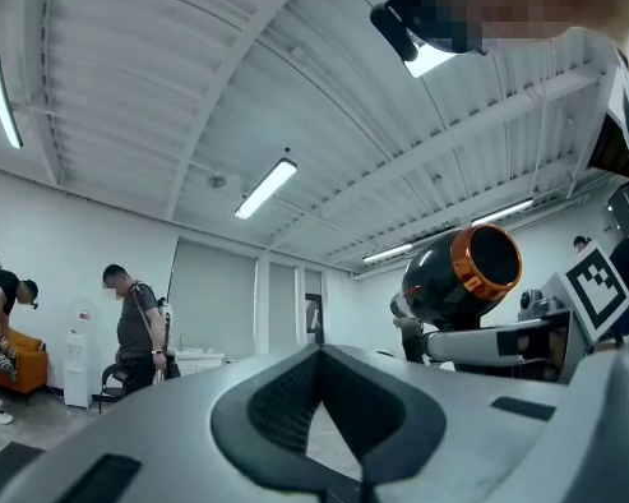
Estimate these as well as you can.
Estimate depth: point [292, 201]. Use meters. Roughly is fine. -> ~2.82 m.
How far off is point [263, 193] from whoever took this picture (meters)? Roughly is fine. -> ~2.08 m.
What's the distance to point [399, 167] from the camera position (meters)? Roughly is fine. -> ~2.05 m.
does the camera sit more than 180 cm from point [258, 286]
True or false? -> True.
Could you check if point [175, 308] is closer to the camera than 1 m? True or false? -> False.
